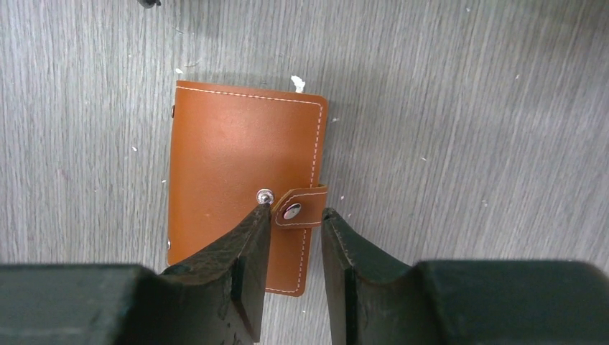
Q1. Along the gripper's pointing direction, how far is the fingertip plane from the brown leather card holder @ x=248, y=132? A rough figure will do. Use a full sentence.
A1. The remaining forward travel before the fingers are even with the brown leather card holder is 0.03 m.

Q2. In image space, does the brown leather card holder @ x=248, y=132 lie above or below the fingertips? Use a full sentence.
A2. The brown leather card holder @ x=248, y=132 appears above the fingertips in the picture.

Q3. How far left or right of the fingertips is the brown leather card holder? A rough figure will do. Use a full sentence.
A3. The lateral move that lines the hand up with the brown leather card holder is 0.02 m to the left.

